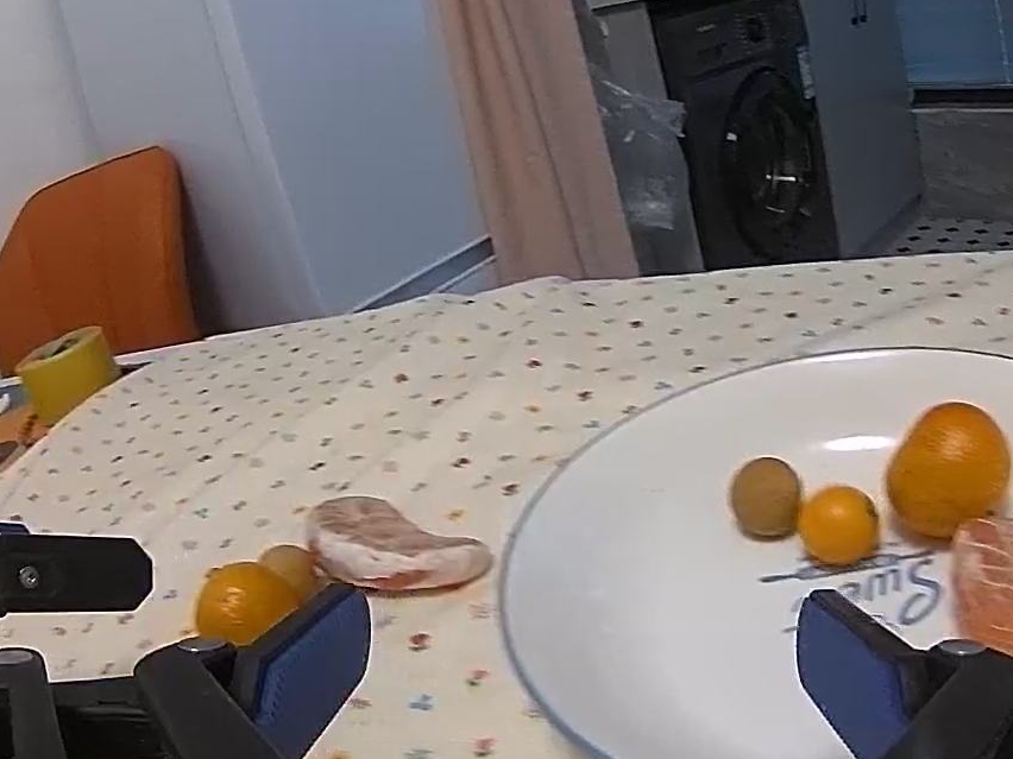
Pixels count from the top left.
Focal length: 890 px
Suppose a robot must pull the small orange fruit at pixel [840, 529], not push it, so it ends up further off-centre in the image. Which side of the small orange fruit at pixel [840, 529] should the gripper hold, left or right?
Right
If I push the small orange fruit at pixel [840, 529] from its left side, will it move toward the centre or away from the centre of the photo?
Away from the centre
